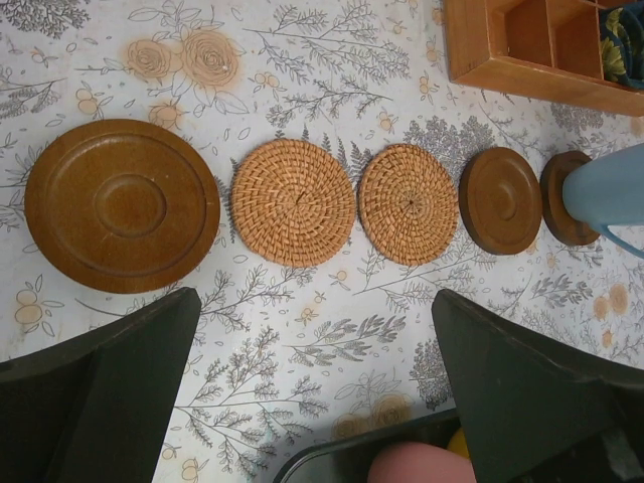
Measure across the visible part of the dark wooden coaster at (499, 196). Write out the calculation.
Physical size ≈ 10.6 cm
Opposite edges: (500, 148), (500, 254)
Size in the image = 254 - 148 = 106 px
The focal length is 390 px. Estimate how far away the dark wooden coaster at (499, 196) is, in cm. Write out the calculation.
Depth = focal length * physical size / size in the image = 390 * 10.6 / 106 = 39.0 cm
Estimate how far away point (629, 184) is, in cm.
36.3
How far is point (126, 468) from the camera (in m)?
0.096
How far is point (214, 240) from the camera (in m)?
0.272
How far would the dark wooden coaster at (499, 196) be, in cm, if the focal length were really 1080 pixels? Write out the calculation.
Depth = focal length * physical size / size in the image = 1080 * 10.6 / 106 = 108.0 cm
